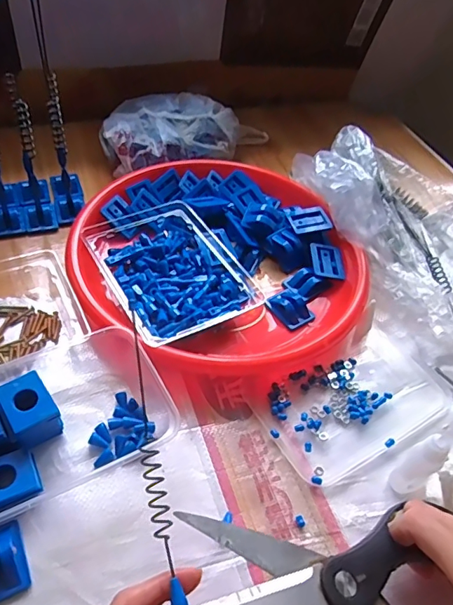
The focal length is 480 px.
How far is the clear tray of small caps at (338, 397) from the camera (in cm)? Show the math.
Endpoints: (281, 452), (424, 370)
True span ≈ 14.5 cm
Span in the image = sqrt((424 - 281)^2 + (452 - 370)^2) = 165 px
Distance = focal length * true span / span in the image = 480 * 14.5 / 165 = 42.2 cm
